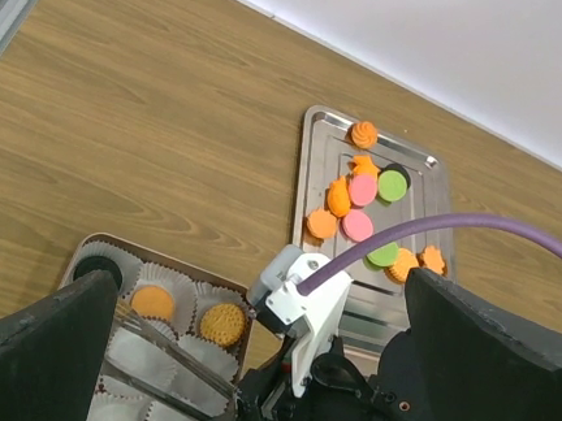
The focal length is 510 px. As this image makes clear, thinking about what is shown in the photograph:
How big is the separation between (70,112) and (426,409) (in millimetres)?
489

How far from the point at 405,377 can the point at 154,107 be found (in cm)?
48.2

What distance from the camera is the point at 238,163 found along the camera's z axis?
0.636m

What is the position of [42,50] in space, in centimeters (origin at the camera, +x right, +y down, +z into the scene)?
(-27.7, -18.6, 58.1)

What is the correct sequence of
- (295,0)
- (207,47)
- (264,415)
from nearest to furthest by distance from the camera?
(264,415), (207,47), (295,0)

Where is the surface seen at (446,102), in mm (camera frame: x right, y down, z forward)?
(288, -189, 895)

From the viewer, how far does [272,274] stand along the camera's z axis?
0.898 ft

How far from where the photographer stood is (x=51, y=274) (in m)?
0.476

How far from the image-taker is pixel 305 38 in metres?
0.805

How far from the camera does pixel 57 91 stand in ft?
1.854

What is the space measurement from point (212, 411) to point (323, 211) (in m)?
0.283

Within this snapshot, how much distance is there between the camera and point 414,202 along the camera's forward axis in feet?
2.459

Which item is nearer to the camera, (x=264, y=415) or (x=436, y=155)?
(x=264, y=415)

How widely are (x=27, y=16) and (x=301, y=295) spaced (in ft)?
1.737

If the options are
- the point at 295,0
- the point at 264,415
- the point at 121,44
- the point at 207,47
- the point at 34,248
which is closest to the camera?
the point at 264,415

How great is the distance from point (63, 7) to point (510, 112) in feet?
2.411

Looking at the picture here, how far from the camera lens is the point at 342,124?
2.450 feet

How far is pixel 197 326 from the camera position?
508 millimetres

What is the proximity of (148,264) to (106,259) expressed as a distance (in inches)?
1.67

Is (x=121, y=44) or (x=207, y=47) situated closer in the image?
(x=121, y=44)

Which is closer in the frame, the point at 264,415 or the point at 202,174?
the point at 264,415

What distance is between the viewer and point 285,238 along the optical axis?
618mm

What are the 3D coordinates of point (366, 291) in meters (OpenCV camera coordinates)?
(0.106, 0.102, 0.638)
